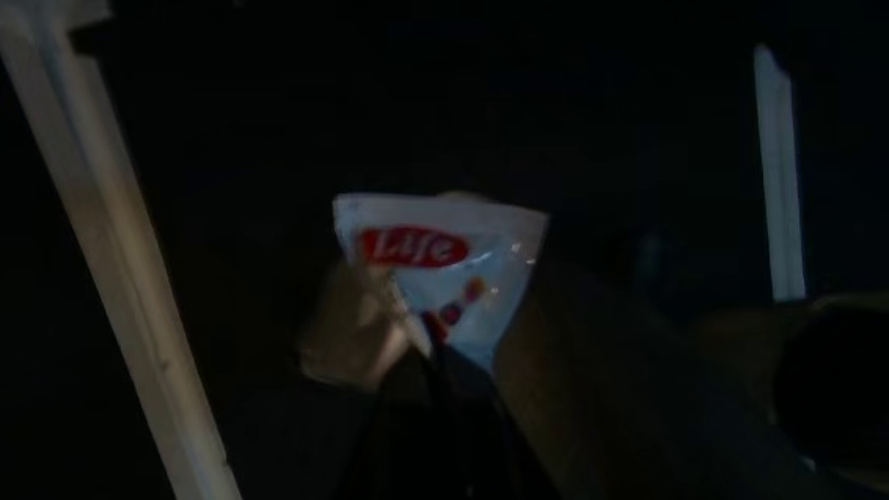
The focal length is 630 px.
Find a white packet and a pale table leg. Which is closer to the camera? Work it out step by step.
White packet: pixel (440, 258), depth ~ 11.7 cm
Pale table leg: pixel (143, 376), depth ~ 51.6 cm
Compare the depths: 11.7 < 51.6
Closer to the camera: white packet
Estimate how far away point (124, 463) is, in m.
0.528
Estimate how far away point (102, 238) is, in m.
0.494
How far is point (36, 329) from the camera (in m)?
0.504
